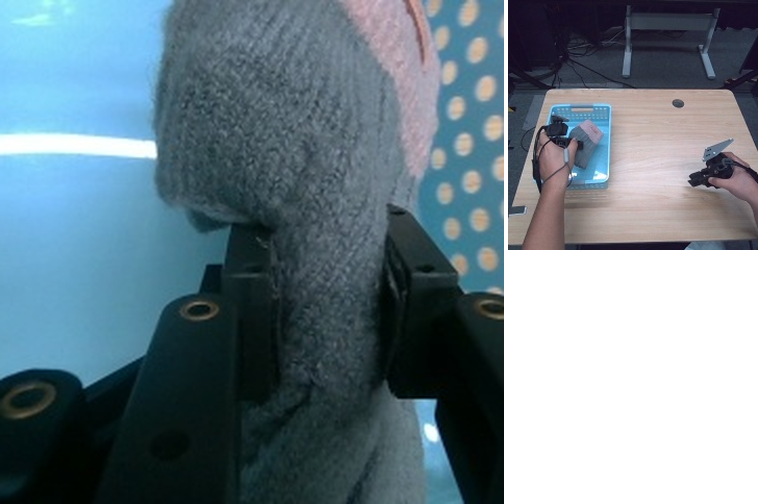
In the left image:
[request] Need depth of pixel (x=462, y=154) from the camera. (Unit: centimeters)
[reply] It's 17 centimeters away.
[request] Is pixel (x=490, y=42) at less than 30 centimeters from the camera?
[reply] yes
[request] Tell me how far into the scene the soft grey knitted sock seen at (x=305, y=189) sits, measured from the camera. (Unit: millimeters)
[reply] Approximately 87 millimeters.
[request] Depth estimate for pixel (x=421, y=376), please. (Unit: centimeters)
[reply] Close to 8 centimeters.
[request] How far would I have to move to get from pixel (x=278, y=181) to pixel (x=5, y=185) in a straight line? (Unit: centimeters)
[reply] Roughly 12 centimeters.
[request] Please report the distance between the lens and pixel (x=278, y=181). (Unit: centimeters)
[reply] Roughly 9 centimeters from the viewpoint.
